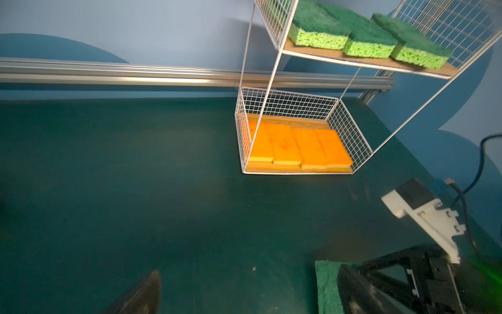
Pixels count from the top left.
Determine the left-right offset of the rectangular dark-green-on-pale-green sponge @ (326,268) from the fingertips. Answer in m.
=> right by 0.134 m
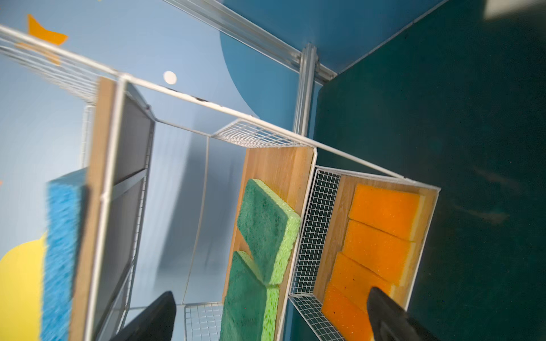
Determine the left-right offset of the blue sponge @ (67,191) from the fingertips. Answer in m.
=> left by 0.123 m
